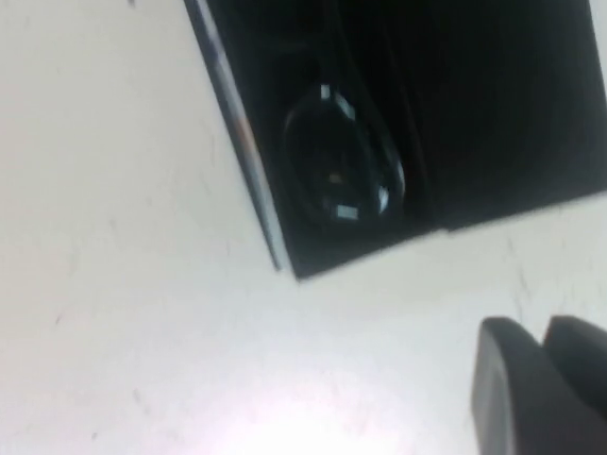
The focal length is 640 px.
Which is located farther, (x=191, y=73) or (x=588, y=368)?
(x=191, y=73)

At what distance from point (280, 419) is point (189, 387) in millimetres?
42

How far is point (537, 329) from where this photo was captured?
304mm

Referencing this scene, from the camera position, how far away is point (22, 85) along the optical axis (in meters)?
0.246

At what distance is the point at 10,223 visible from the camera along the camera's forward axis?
248mm

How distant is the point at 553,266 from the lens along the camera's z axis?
302 mm

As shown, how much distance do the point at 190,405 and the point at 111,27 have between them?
15.5 cm

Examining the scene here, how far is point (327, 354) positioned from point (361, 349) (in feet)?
0.051

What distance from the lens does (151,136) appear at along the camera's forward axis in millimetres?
256

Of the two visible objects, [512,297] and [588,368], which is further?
[512,297]

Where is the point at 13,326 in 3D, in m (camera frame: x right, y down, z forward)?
(-0.113, 0.039, 0.251)

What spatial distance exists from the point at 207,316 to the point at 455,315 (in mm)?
112

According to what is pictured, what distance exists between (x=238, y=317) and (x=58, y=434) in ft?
0.281

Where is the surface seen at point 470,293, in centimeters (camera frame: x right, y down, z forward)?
(7.6, 3.0, 29.4)

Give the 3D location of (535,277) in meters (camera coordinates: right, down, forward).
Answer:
(0.107, 0.023, 0.301)

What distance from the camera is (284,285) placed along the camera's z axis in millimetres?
274

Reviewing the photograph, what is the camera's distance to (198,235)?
26.4cm

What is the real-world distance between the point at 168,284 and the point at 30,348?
0.058 meters

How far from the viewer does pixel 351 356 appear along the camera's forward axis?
0.931 ft

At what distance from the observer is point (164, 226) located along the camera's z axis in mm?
260

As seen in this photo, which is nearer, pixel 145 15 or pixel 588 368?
pixel 588 368
